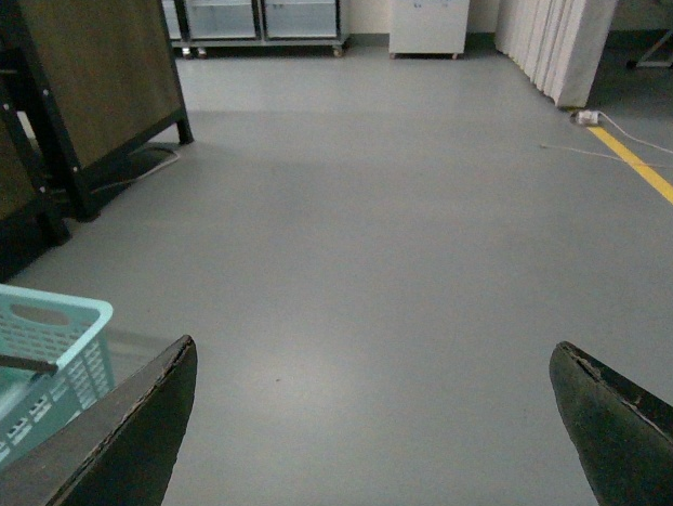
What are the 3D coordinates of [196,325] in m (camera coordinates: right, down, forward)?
(-0.278, 0.144, 0.854)

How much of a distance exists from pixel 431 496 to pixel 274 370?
0.33 m

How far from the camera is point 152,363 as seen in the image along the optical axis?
0.281ft

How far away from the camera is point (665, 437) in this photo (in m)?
0.07

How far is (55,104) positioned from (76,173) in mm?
173

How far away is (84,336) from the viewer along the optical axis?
21.55 inches

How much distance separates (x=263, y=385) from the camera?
728mm

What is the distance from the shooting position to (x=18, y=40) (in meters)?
0.96

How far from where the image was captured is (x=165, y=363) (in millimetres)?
84

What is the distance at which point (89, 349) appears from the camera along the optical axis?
55.2 cm

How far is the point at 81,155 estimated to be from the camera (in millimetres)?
1138

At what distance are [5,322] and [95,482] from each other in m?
0.73

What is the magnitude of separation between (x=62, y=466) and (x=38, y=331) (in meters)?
0.69

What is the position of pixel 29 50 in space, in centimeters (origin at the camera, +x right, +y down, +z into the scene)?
(-70.0, -46.2, 98.2)

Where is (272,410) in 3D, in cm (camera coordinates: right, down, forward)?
(-10.3, 25.2, 68.7)

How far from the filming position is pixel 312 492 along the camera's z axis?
1.896 feet
